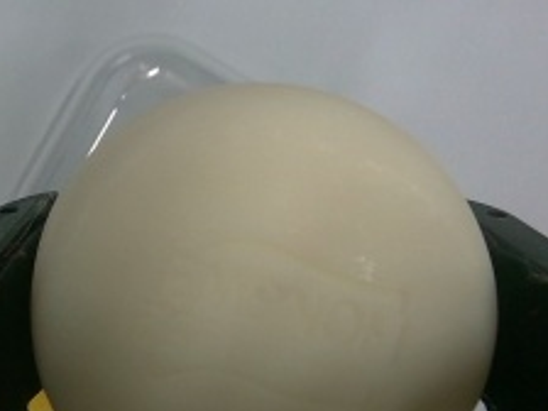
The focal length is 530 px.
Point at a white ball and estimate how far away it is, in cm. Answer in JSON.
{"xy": [265, 316], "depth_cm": 6.6}
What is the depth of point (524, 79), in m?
0.175
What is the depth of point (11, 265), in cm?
7.5
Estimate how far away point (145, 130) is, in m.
0.075
